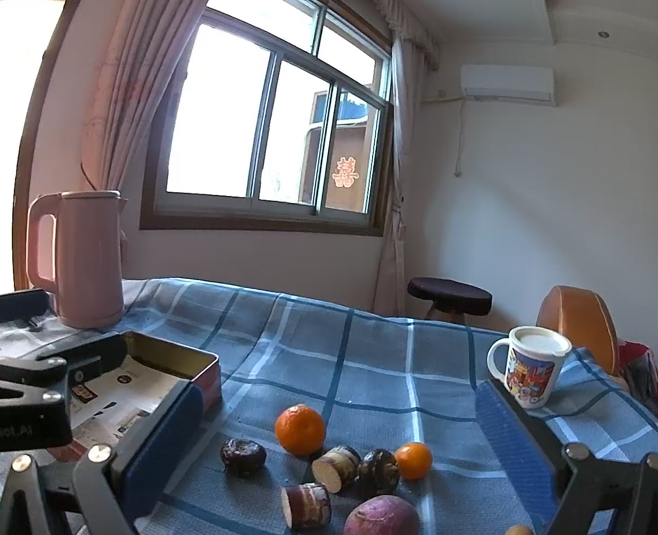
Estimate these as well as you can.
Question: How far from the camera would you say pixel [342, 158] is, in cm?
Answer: 227.1 centimetres.

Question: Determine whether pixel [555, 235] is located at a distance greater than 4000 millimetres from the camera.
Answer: No.

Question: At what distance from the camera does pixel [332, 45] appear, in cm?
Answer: 193.6 centimetres.

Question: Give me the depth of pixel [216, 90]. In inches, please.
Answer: 53.8 inches.

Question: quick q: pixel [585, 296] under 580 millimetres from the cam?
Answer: No.

